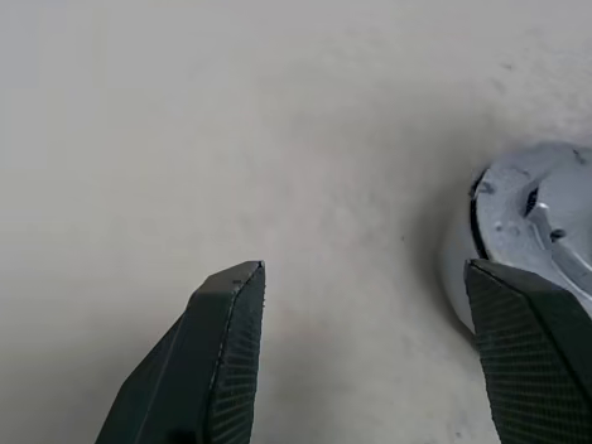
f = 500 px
Straight-line distance, the spot at pixel (523, 303) to the spot at pixel (302, 232) in inches? -> 4.4
Which is closer to where the photo was taken from, the spot at pixel (330, 339) or the spot at pixel (523, 303)? -> spot at pixel (523, 303)
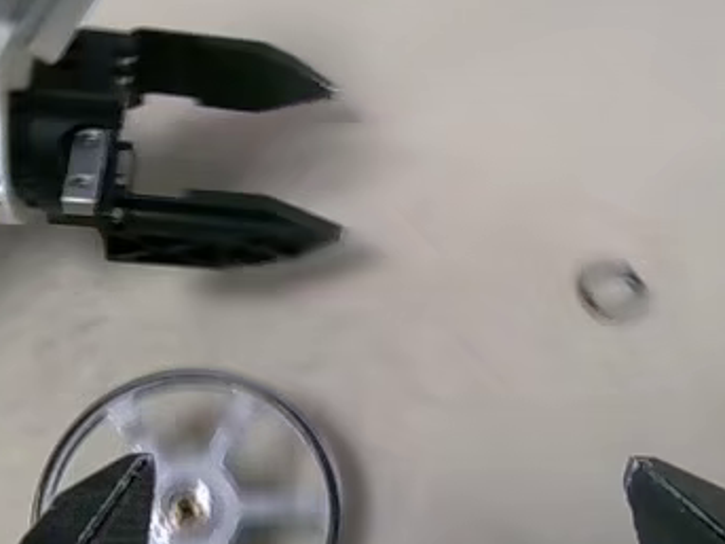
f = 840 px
Straight-line distance, the spot at pixel (345, 390) to the spoked rotor at (191, 521) in inches? -> 2.4
Which is closer to where the photo was taken from, the spot at pixel (206, 280) or the spoked rotor at (191, 521)? -> spoked rotor at (191, 521)
